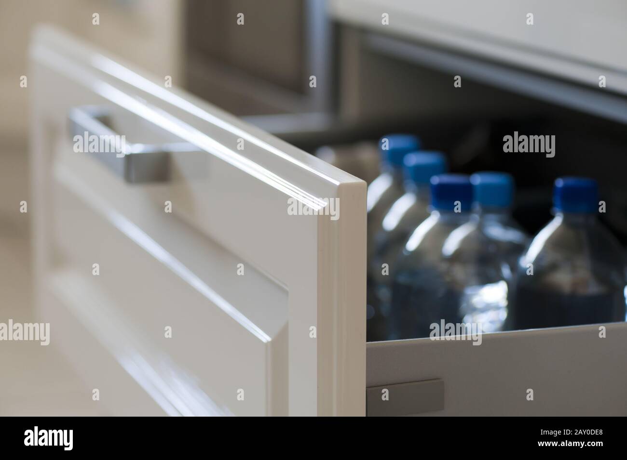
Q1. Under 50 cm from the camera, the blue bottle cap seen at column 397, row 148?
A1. nope

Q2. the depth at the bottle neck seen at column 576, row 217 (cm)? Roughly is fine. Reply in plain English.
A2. In camera coordinates, the bottle neck seen at column 576, row 217 has a depth of 87 cm.

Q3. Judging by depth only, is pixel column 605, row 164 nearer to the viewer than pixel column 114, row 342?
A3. nope

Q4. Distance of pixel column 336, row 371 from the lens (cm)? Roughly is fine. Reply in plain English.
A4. The range from the camera to pixel column 336, row 371 is 65 cm.

